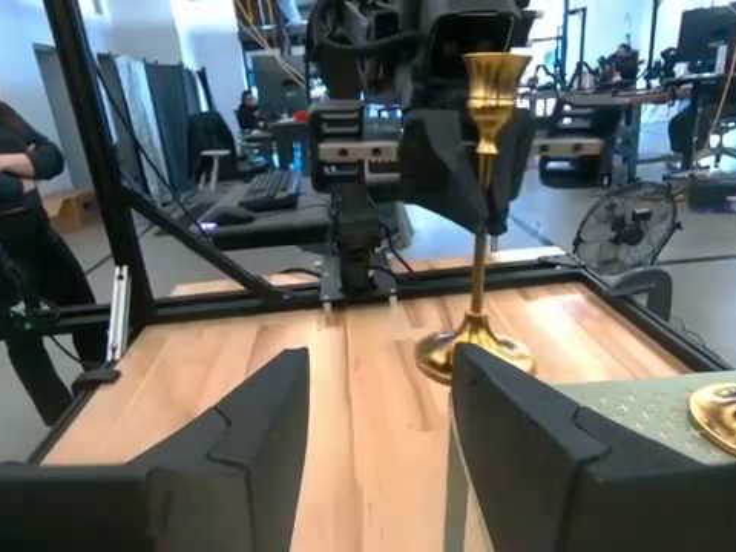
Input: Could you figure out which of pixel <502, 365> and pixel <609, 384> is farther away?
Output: pixel <609, 384>
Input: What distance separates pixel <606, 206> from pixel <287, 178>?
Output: 1.854m
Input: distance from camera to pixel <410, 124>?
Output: 0.283m
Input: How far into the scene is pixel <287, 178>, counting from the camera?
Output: 1.413m
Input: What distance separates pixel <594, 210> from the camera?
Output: 2.599m
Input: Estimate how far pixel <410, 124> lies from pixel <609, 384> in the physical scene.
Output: 0.194m
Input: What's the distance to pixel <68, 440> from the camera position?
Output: 0.525m
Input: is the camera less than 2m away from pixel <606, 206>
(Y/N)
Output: N
